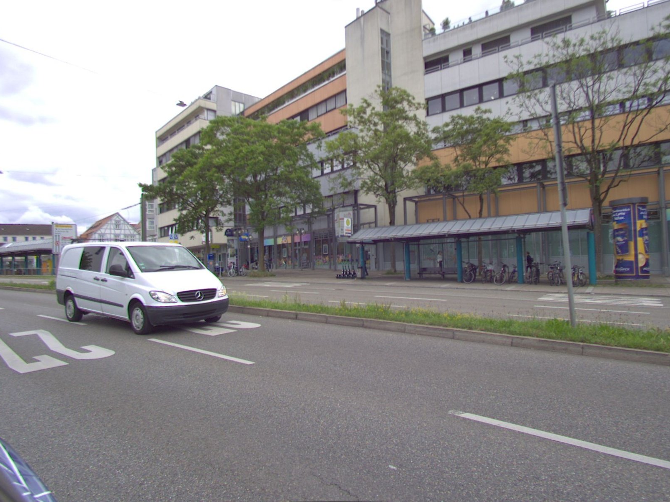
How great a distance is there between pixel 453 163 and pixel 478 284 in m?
11.0

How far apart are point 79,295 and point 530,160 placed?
99.7 feet

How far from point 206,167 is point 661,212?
31088 mm

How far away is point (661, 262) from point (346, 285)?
2014cm

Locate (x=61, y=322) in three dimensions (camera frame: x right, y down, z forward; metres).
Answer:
(-6.66, 1.70, 10.24)

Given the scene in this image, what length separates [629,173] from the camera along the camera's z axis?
27105 mm

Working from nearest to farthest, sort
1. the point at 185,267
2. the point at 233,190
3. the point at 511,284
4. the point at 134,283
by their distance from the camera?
the point at 134,283
the point at 185,267
the point at 511,284
the point at 233,190

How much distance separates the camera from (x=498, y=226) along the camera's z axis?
2162 cm

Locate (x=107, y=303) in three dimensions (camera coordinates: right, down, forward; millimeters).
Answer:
(-4858, 1078, 8992)

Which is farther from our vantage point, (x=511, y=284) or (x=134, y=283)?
(x=511, y=284)

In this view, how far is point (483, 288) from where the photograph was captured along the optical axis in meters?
20.7

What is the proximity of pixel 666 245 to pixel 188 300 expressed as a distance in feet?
96.0

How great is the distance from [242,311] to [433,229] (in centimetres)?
1589

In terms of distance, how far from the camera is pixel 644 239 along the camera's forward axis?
19.7 m

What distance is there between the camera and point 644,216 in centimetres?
1979

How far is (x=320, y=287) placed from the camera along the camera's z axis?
2429 cm

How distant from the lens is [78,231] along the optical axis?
144 ft

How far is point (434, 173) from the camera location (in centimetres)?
2584

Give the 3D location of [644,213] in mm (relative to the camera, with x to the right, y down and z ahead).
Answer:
(14818, -1752, 19834)

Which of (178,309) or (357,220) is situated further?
(357,220)

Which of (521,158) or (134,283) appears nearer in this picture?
(134,283)

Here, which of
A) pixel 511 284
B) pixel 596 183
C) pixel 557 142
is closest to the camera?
pixel 557 142

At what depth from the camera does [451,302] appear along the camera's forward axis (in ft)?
48.3
